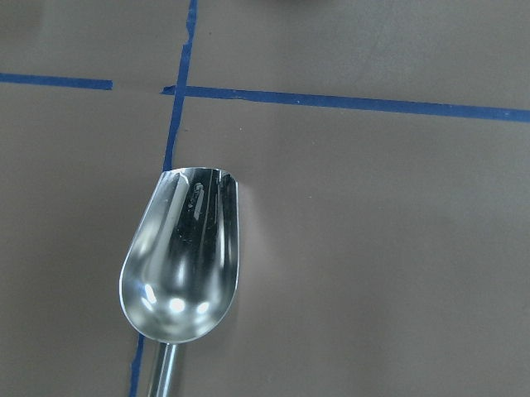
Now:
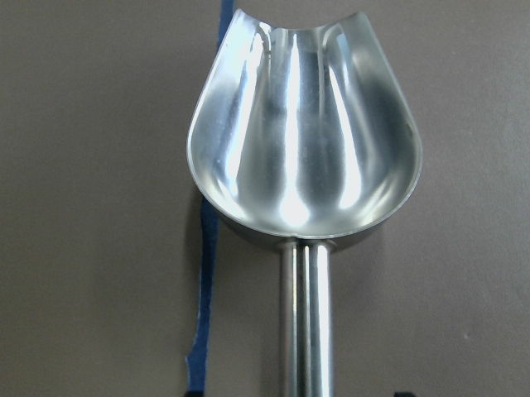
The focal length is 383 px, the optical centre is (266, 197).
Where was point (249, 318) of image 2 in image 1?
[163, 348]
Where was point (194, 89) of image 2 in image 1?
[146, 205]
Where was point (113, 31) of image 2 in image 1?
[102, 157]
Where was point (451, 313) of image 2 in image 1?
[266, 364]
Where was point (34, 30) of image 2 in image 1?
[57, 151]
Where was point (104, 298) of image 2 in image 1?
[95, 325]
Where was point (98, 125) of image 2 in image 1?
[93, 224]
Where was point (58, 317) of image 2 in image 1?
[74, 331]
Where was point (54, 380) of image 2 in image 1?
[73, 361]
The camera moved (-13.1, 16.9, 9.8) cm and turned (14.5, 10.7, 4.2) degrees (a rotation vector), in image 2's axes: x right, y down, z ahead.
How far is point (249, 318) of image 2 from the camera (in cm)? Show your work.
Match in image 1: (163, 348)
Lens distortion: small
Without the rotation = (163, 348) rotated by (-14.5, -10.7, -4.2) degrees = (75, 506)
Parallax in y = 506 − 318 = 188 px
Pixels from centre = 506 − 197 = 309 px
Depth = (focal length × move down − pixels from centre × move ahead) ÷ parallax = (383 × 16.9 − 309 × 9.8) ÷ 188 = (6472.7 − 3028.2) ÷ 188 = 3444.5 ÷ 188 = 18.3 cm
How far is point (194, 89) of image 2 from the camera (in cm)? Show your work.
Match in image 1: (146, 205)
Lens distortion: small
Without the rotation = (146, 205) rotated by (-14.5, -10.7, -4.2) degrees = (59, 323)
Parallax in y = 323 − 89 = 234 px
Pixels from centre = 323 − 197 = 126 px
Depth = (focal length × move down − pixels from centre × move ahead) ÷ parallax = (383 × 16.9 − 126 × 9.8) ÷ 234 = (6472.7 − 1234.8) ÷ 234 = 5237.9 ÷ 234 = 22.4 cm
